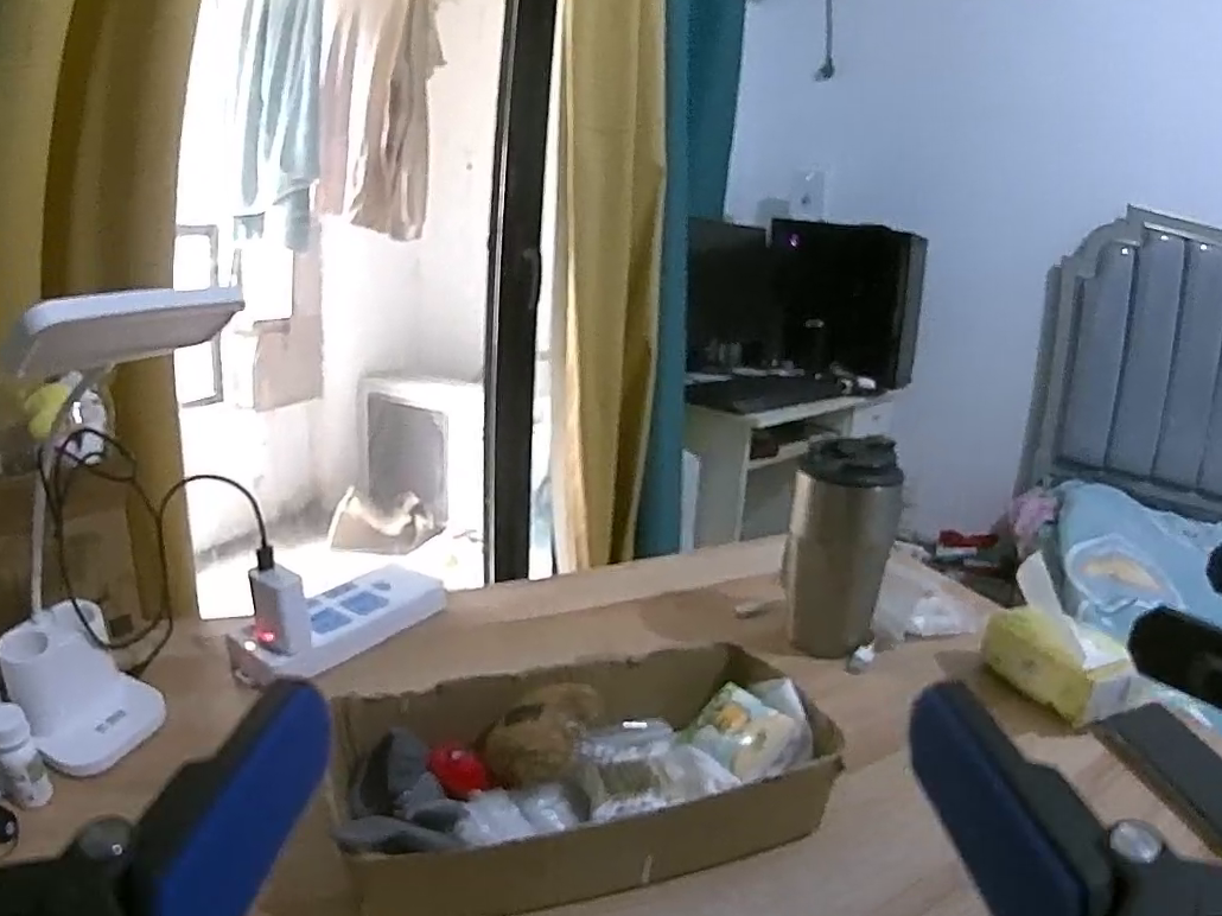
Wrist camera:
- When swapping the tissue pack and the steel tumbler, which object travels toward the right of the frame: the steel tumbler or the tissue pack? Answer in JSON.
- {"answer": "the steel tumbler"}
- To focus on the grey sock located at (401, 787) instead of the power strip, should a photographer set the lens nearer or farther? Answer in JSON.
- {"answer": "nearer"}
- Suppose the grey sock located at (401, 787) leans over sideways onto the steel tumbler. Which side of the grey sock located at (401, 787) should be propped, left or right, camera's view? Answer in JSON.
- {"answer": "right"}
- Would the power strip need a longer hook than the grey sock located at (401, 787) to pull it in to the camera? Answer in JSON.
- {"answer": "yes"}
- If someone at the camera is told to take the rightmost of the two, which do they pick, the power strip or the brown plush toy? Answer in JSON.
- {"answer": "the brown plush toy"}
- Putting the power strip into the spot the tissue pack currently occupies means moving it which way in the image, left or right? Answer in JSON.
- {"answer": "right"}
